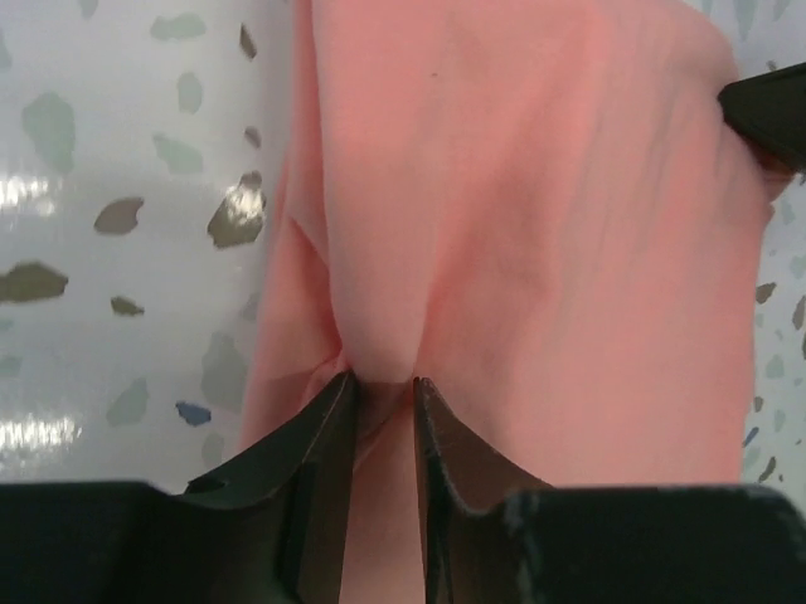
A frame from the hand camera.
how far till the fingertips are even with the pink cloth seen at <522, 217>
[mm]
59 millimeters ahead.

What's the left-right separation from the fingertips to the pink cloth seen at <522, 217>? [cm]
From here, 4.8 centimeters right.

